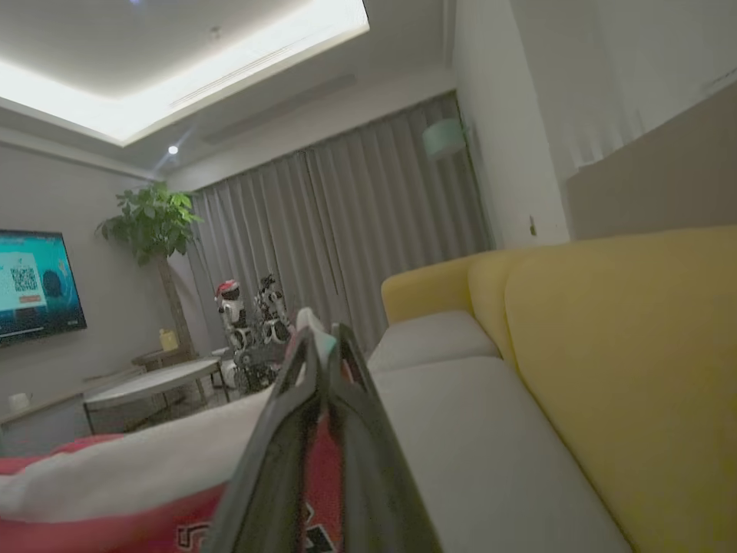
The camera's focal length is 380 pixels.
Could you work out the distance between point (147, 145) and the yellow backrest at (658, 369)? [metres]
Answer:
~4.0 m
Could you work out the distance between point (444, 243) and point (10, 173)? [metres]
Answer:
~3.4 m
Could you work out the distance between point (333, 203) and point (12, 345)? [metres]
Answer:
~2.7 m
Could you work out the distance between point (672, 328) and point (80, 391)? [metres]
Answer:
~2.7 m
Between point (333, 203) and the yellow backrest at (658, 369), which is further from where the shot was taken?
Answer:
point (333, 203)
